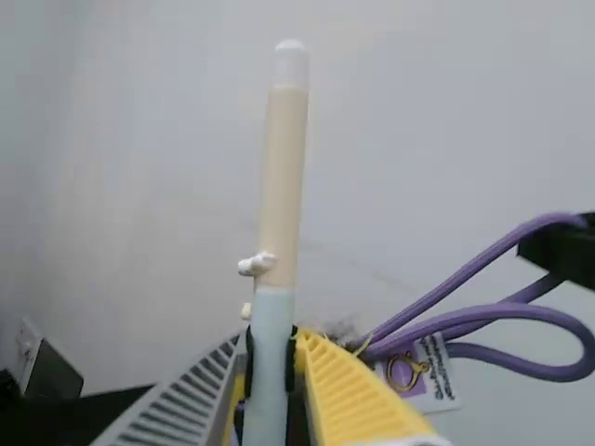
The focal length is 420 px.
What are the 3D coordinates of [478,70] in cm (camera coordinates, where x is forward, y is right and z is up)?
(69.8, 31.4, 24.5)

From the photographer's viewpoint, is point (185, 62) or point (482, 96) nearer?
point (482, 96)

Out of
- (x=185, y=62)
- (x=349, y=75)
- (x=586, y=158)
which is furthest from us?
(x=185, y=62)

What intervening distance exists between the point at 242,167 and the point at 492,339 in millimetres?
637

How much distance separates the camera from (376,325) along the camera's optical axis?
748 millimetres

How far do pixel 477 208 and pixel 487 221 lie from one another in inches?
1.02

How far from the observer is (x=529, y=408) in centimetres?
59.4

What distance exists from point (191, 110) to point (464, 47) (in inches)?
28.05

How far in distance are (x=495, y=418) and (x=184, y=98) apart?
1.032 meters

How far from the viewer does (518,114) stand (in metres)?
0.655

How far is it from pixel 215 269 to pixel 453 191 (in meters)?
0.576

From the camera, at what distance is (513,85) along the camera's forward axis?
2.176 ft

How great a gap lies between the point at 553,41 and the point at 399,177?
0.303 m

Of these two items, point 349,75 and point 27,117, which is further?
point 27,117

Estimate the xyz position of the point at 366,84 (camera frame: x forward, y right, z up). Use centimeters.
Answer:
(82.3, 15.5, 26.3)

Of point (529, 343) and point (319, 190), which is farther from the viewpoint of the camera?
point (319, 190)

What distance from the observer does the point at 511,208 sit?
643 millimetres

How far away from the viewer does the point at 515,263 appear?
63.1 centimetres

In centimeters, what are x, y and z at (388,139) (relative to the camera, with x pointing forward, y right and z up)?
(78.0, 18.6, 14.6)

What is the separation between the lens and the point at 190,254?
3.568 feet

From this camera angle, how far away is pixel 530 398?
23.39 inches

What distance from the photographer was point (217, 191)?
3.460 ft

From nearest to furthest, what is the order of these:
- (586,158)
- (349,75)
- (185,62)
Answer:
(586,158), (349,75), (185,62)
